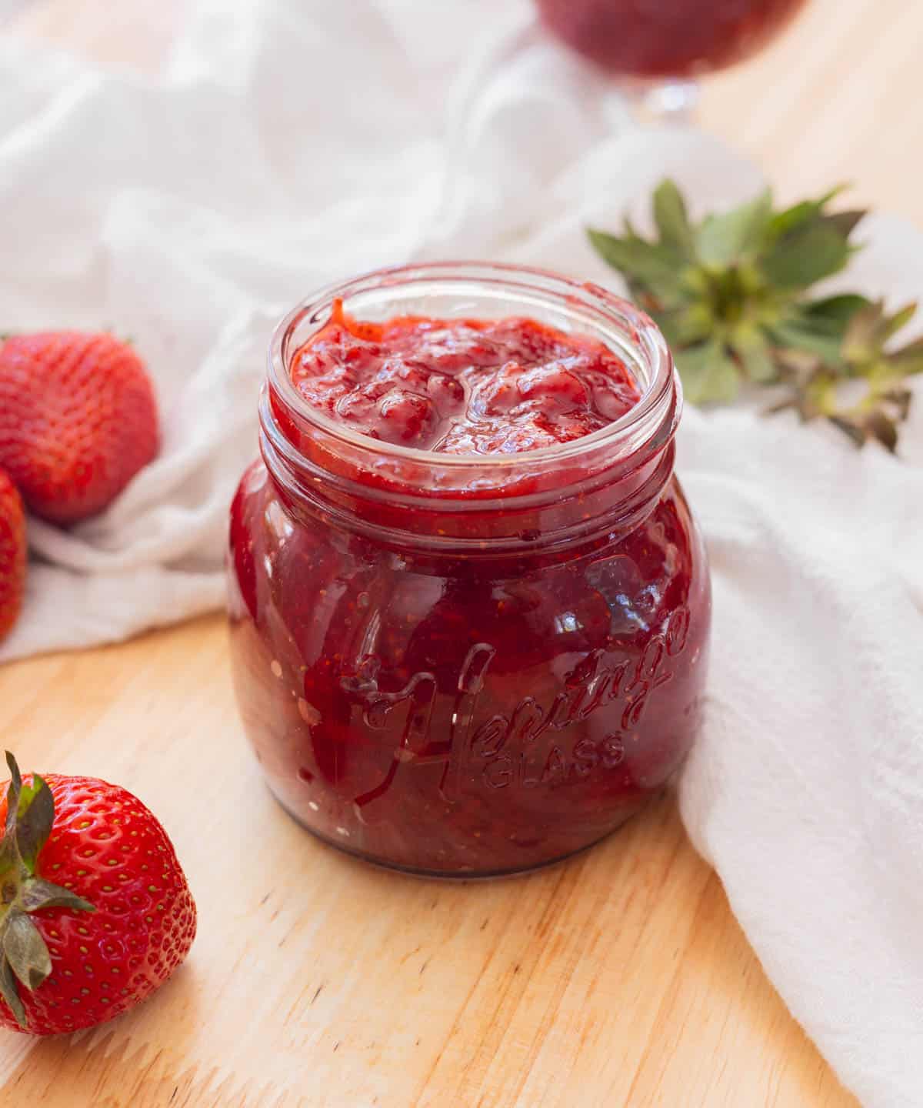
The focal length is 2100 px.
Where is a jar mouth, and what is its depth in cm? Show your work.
Pixel: (490, 302)
Edges: (274, 335), (673, 368)
Apparent size = sqrt((673 - 274)**2 + (368 - 335)**2) = 400 px
Actual size ~ 7.5 cm
Distance = focal length * actual size / apparent size = 2100 * 7.5 / 400 = 39.4 cm
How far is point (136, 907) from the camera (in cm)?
34.7
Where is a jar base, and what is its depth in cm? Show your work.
Pixel: (450, 872)
Edges: (274, 799), (643, 809)
Apparent size = sqrt((643 - 274)**2 + (809 - 799)**2) = 369 px
Actual size ~ 6.8 cm
Distance = focal length * actual size / apparent size = 2100 * 6.8 / 369 = 38.7 cm
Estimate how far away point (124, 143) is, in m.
0.52
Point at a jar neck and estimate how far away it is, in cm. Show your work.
Pixel: (492, 481)
Edges: (266, 461), (671, 435)
Apparent size = sqrt((671 - 266)**2 + (461 - 435)**2) = 406 px
Actual size ~ 6.8 cm
Distance = focal length * actual size / apparent size = 2100 * 6.8 / 406 = 35.2 cm
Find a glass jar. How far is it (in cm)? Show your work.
Pixel: (468, 604)
Edges: (454, 874), (485, 267)
Apparent size = sqrt((485 - 454)**2 + (874 - 267)**2) = 608 px
Actual size ~ 10.5 cm
Distance = focal length * actual size / apparent size = 2100 * 10.5 / 608 = 36.3 cm
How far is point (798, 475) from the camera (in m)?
0.45
